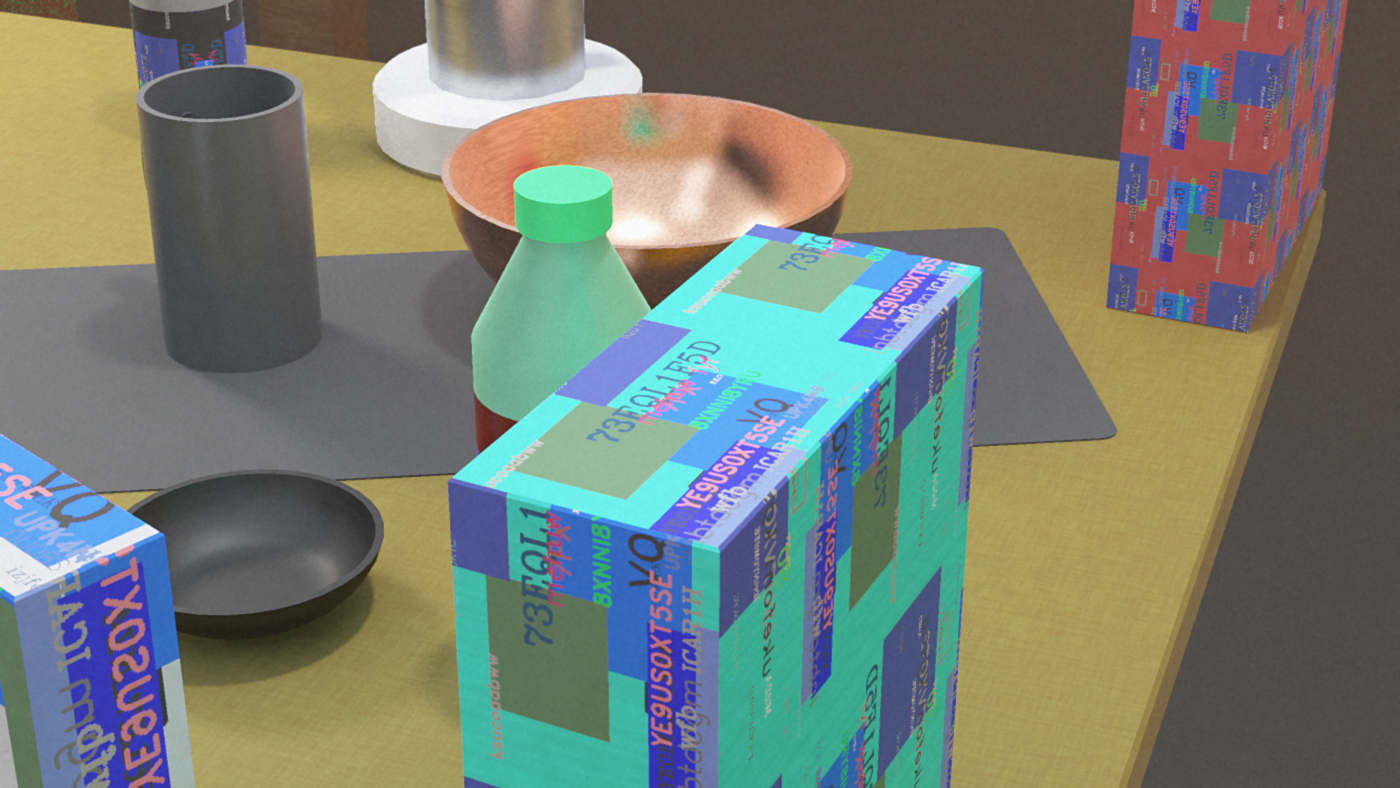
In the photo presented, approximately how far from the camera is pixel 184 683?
0.767 meters

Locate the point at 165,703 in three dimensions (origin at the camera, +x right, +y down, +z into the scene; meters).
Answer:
(-0.120, 0.070, 0.523)

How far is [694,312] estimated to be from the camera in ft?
1.885

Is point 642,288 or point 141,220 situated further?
point 141,220

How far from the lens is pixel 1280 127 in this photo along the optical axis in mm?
975

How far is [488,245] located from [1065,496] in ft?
0.832

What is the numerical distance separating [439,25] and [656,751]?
0.701 meters

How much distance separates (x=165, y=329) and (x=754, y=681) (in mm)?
527

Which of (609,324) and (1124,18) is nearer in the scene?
(609,324)

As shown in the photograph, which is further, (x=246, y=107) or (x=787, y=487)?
(x=246, y=107)

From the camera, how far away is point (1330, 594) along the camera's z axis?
2185 millimetres

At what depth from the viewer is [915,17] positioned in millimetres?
3675

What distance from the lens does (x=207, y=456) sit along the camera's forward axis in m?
0.901

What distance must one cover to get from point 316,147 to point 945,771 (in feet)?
2.068

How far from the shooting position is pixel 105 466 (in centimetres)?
89.4

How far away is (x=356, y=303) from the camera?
102.3cm

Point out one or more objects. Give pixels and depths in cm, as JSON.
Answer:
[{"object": "bowl", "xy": [261, 549], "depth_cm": 83.3}]

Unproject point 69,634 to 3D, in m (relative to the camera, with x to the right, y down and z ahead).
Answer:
(-0.135, 0.051, 0.497)
